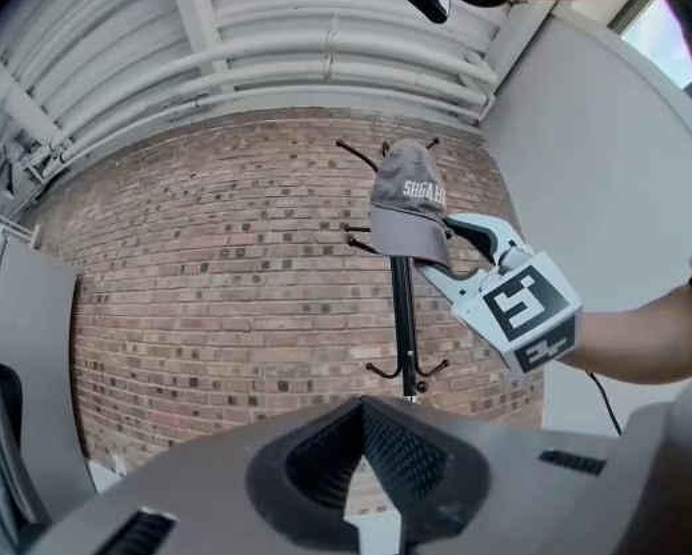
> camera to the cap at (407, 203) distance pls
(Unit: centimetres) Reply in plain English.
28.1 cm from the camera.
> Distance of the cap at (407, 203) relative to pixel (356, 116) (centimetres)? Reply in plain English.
I'd say 131.2 cm.
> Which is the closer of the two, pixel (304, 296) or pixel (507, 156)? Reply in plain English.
Pixel (304, 296), it seems.
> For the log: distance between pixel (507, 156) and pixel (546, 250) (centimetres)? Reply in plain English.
I get 74.5 cm.
